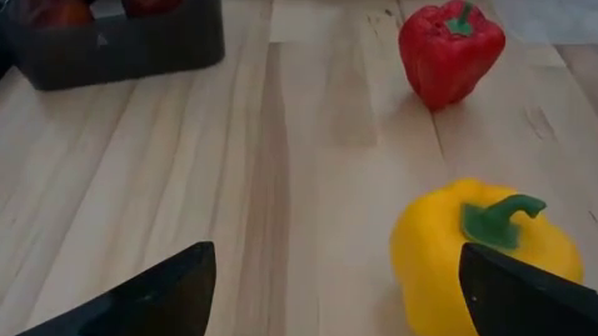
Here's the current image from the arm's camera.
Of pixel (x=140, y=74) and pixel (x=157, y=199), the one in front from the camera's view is pixel (x=157, y=199).
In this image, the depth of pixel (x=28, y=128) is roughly 0.335 m.
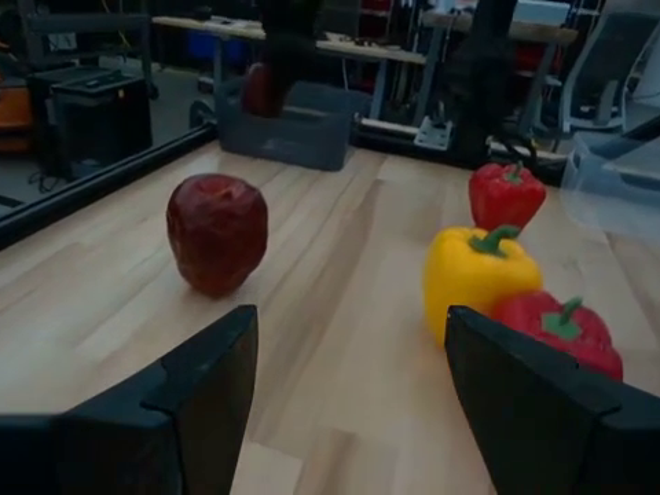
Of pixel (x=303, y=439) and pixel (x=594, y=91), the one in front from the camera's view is pixel (x=303, y=439).
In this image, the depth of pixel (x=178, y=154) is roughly 0.572 m.
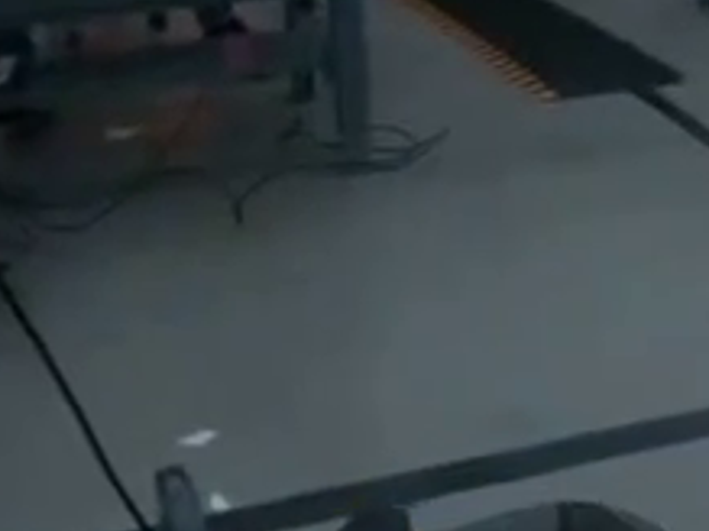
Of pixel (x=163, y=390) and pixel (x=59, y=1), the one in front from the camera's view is pixel (x=163, y=390).
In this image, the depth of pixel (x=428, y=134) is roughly 2.797 m.
